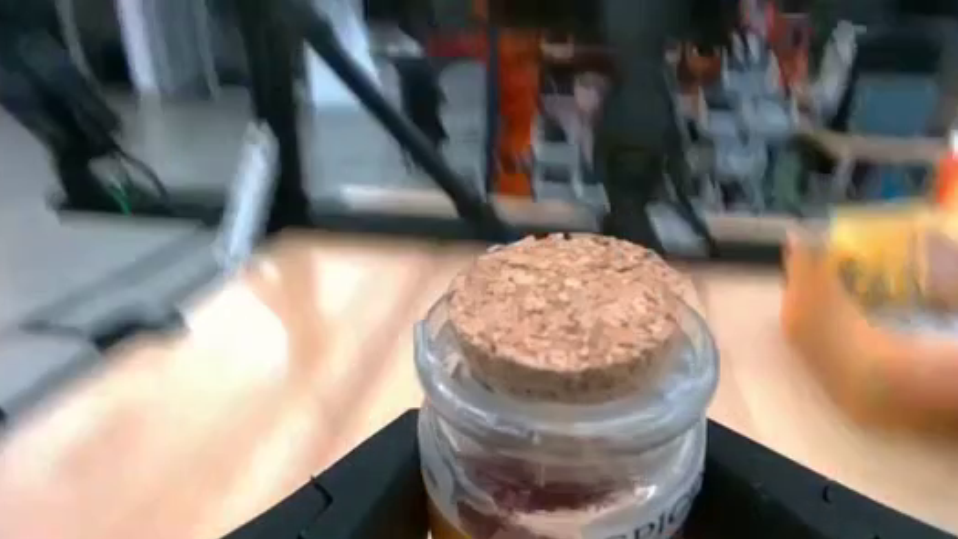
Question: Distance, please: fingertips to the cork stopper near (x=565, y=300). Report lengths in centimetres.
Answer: Looks like 3.9 centimetres.

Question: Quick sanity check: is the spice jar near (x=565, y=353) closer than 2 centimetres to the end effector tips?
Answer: No.

